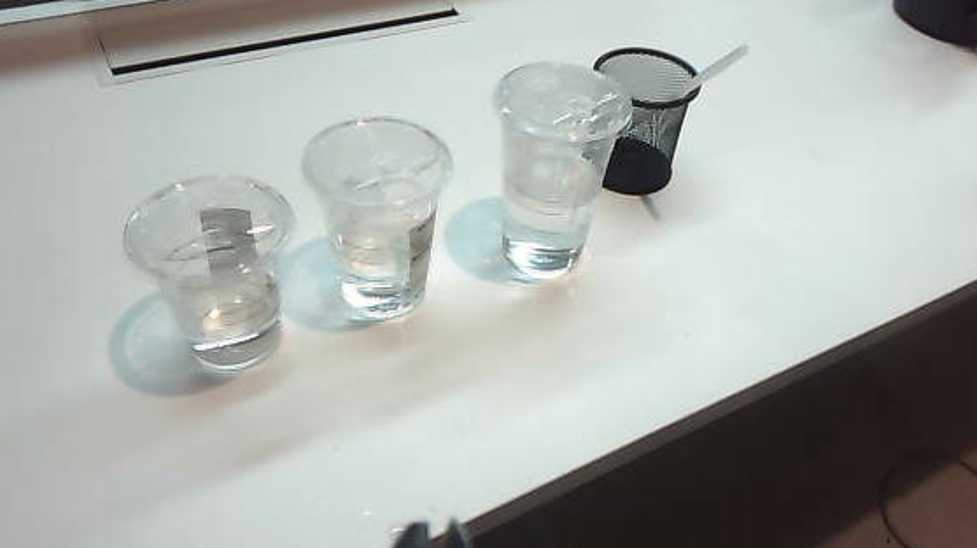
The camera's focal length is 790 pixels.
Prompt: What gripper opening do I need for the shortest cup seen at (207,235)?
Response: Around 3.4 inches across.

